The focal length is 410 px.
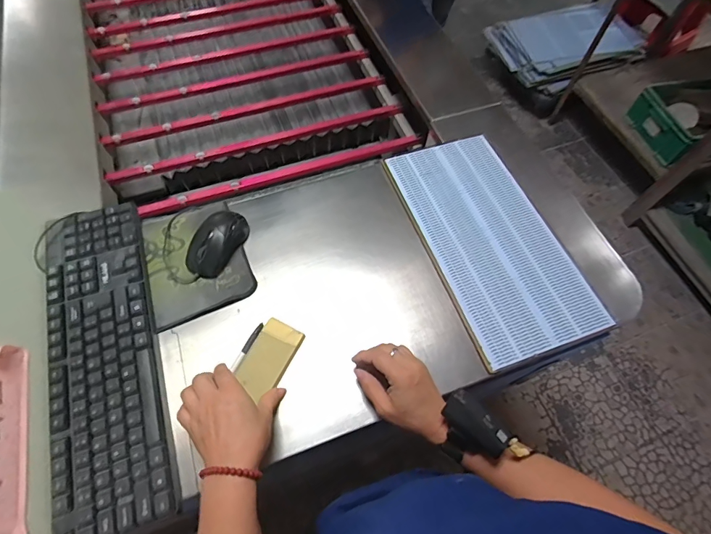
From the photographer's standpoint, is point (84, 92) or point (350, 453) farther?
point (84, 92)

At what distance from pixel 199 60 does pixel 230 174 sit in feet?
1.31

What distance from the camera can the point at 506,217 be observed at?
637 mm

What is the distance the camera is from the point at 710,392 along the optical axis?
1.45 m

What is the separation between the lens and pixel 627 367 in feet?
4.90

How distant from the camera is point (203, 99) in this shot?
3.739 feet

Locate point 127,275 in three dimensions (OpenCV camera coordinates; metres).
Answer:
(-0.312, 0.012, 0.556)

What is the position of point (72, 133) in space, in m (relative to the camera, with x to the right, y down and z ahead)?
(-0.545, -0.258, 0.785)

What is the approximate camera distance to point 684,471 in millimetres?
1330

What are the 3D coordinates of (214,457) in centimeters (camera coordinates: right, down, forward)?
(-13.9, 18.8, 40.2)

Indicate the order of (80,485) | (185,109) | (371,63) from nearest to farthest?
(80,485)
(371,63)
(185,109)

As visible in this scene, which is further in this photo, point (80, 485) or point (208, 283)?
point (208, 283)

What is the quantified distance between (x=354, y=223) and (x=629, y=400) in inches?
53.30

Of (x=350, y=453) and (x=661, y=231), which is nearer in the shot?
(x=350, y=453)

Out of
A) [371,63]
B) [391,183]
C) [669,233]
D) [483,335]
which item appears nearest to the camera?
[483,335]

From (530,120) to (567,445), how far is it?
1.68 metres

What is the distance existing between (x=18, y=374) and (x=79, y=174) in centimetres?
40.6

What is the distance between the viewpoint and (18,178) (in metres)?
0.67

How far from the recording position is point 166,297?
0.56m

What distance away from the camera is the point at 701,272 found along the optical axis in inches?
61.37

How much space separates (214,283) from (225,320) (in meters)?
0.06

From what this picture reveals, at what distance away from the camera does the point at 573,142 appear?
82.69 inches

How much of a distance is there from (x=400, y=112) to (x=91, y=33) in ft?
2.66
